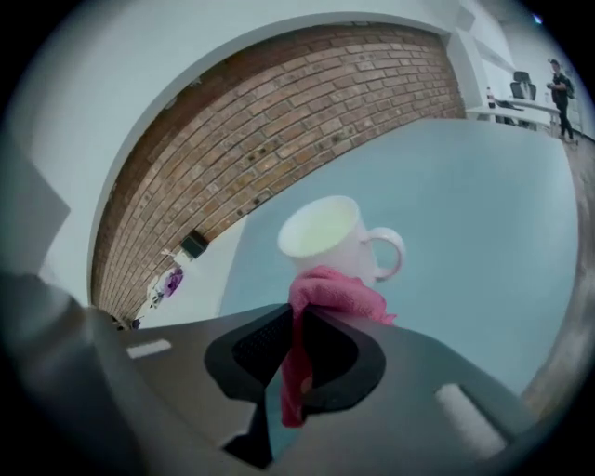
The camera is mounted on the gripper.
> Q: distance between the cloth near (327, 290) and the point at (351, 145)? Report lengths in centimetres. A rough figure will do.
About 76 cm
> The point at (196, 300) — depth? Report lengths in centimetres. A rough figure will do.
About 34 cm
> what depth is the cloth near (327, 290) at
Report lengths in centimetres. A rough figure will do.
About 10 cm
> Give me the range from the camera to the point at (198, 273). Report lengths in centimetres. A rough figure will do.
About 48 cm
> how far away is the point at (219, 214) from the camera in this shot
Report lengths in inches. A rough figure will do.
About 26 in
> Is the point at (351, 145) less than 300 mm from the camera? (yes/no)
No
